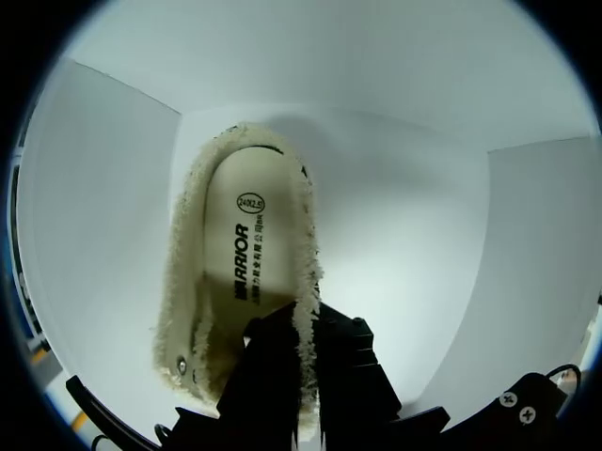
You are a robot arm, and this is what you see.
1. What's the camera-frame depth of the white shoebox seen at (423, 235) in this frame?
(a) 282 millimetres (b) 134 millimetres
b
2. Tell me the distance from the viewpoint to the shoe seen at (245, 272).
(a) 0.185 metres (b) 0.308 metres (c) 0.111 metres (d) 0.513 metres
c
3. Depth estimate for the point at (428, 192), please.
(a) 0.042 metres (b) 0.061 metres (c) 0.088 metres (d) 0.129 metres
d
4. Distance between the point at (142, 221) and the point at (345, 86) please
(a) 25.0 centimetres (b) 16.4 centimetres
b
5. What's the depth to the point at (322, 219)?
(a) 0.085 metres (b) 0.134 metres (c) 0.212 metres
b
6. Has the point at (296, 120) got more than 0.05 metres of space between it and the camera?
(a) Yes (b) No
a
